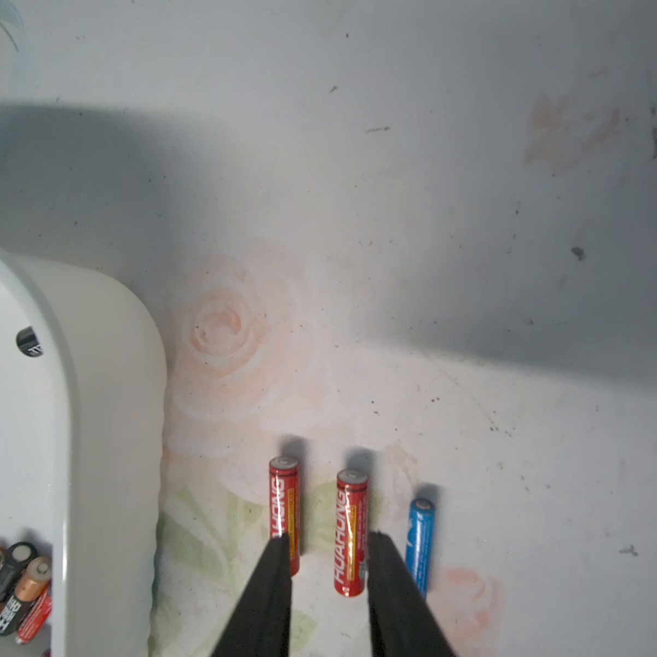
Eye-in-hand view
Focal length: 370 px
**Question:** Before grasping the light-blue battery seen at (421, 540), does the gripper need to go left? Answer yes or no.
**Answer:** no

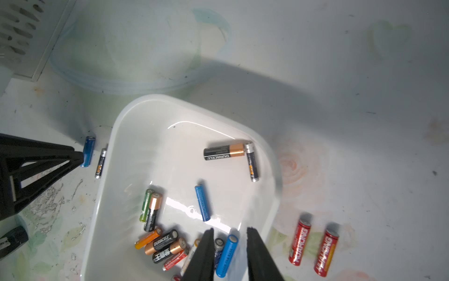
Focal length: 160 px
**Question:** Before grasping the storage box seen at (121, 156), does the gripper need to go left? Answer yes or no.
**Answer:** yes

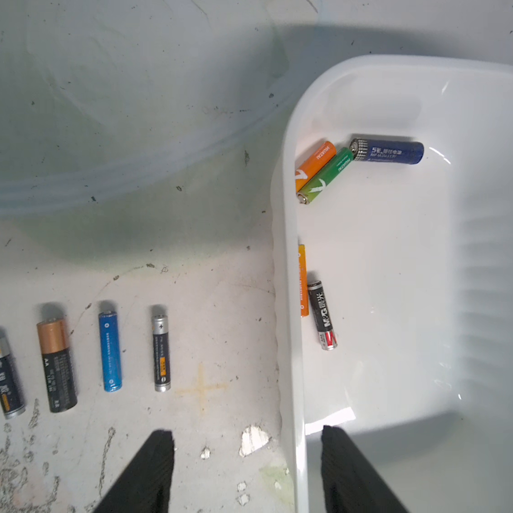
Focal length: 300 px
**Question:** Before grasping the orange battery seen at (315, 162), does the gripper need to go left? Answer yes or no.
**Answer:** no

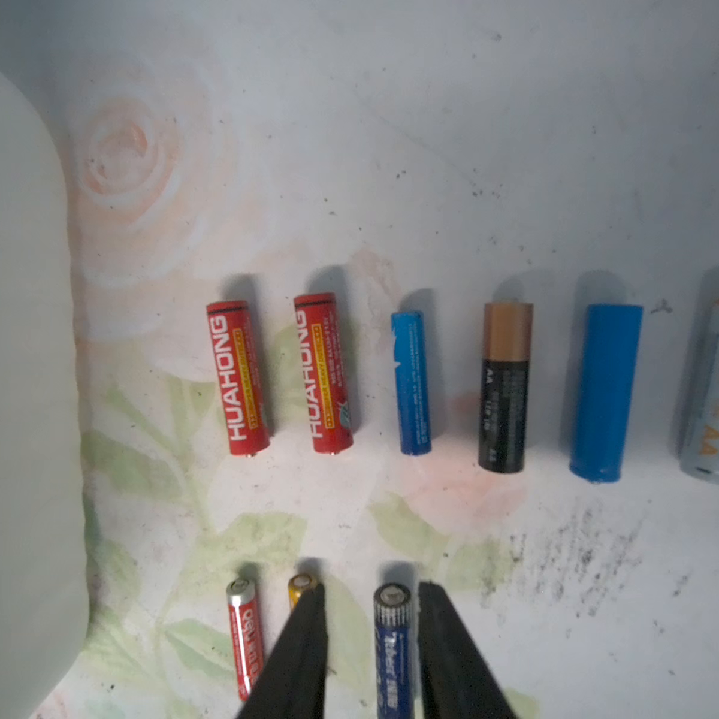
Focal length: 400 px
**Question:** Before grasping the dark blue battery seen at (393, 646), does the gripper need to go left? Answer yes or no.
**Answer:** no

